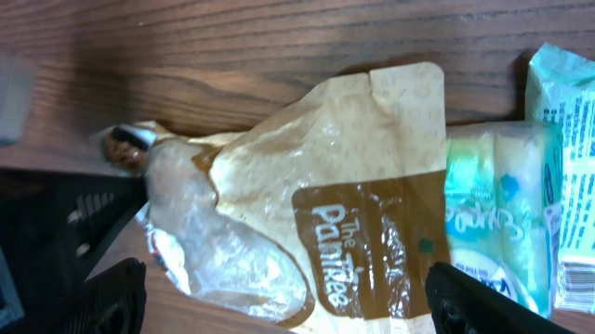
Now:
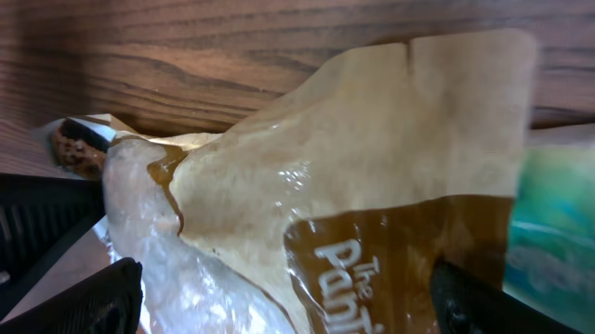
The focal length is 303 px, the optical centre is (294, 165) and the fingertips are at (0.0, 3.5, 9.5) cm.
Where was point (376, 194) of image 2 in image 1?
[353, 172]
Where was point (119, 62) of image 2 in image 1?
[159, 81]
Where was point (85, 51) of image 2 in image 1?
[130, 72]
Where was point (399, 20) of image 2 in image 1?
[368, 52]
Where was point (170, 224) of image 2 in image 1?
[208, 199]
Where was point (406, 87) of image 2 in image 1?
[368, 101]
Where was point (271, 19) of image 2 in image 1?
[278, 51]
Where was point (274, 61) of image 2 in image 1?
[281, 80]
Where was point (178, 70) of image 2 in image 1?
[208, 87]
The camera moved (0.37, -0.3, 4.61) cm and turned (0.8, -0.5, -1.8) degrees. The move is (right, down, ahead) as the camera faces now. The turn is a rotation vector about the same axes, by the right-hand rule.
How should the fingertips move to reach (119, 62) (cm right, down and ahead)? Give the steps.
In image 1: (159, 81)
Lens distortion: small
With the camera's turn undone = (159, 81) rotated by (-0.8, 0.5, 1.8) degrees = (165, 82)
Disparity in x = 165 - 119 = 46 px
Pixels from centre = 165 - 294 = -129 px
Depth = (focal length × move right - pixels from centre × move ahead) / disparity = (303 × 0.37 - (-129) × 4.61) / 46 = (112.11 - (-594.69)) / 46 = 706.8 / 46 = 15.4 cm
Right of the camera = (x - centre x) × depth / focal length = (119 - 294) × 15.4 / 303 = -8.9 cm
Down from the camera = (y - centre y) × depth / focal length = (62 - 165) × 15.4 / 303 = -5.2 cm
Offset = (right, down, depth) - fingertips = (-8.9, -5.2, 15.4) - (0.0, 3.5, 9.5) = (-8.9, -8.7, 5.9) cm
Would the fingertips close on that exact spot? no
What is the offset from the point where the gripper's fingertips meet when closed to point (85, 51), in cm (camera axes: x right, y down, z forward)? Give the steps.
In image 1: (130, 72)
Lens distortion: small
With the camera's turn undone = (130, 72) rotated by (-0.8, 0.5, 1.8) degrees = (137, 72)
Disparity in x = 137 - 85 = 52 px
Pixels from centre = 137 - 294 = -157 px
Depth = (focal length × move right - pixels from centre × move ahead) / disparity = (303 × 0.37 - (-157) × 4.61) / 52 = (112.11 - (-723.77)) / 52 = 835.88 / 52 = 16.1 cm
Right of the camera ≈ -11.3 cm
Down from the camera ≈ -6.2 cm
Offset = (right, down, depth) - fingertips = (-11.3, -6.2, 16.1) - (0.0, 3.5, 9.5) = (-11.3, -9.7, 6.6) cm
Would the fingertips close on that exact spot? no
